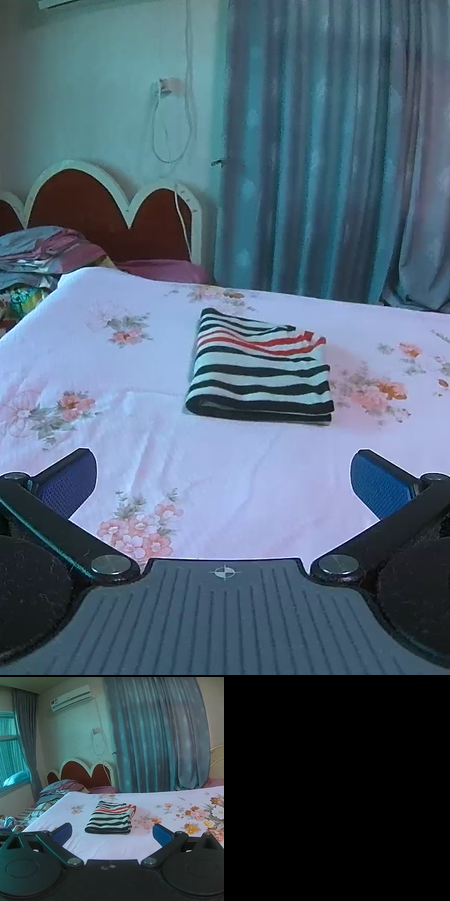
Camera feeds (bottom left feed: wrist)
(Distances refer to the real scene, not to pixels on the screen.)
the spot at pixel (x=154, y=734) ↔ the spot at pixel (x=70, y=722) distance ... 1.5 m.
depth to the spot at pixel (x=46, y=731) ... 2.2 m.
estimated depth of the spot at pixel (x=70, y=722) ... 2.0 m.
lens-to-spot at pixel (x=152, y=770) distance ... 1.8 m.
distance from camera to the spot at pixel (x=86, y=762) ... 2.1 m.
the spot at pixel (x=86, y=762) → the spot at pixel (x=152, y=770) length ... 1.1 m.
